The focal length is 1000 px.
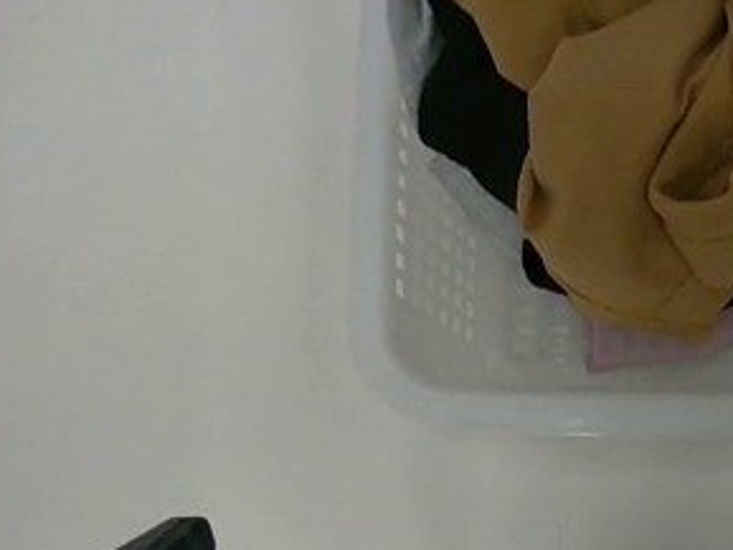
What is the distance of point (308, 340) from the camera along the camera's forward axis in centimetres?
47.0

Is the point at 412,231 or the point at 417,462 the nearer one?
the point at 412,231

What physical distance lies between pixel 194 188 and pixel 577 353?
0.205 meters

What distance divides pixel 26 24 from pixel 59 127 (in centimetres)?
6.3

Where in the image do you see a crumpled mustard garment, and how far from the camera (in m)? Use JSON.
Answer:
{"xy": [698, 19], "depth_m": 0.324}

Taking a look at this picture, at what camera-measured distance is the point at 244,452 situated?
0.461 m

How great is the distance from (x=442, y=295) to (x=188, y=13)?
0.225 meters

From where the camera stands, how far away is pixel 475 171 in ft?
1.224

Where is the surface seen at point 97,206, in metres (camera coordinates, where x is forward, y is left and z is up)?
(0.515, 0.129, 0.032)

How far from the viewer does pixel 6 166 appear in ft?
1.749

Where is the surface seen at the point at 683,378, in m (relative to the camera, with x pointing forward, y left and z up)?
(0.412, -0.136, -0.044)

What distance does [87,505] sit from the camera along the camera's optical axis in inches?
18.52

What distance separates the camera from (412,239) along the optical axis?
1.243 feet

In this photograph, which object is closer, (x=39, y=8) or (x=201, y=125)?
(x=201, y=125)

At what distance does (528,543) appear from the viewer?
16.53 inches

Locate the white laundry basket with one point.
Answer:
[724,394]

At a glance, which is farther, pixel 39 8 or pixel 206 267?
pixel 39 8

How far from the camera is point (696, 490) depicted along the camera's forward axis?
41.0cm

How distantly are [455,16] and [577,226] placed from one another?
91 millimetres
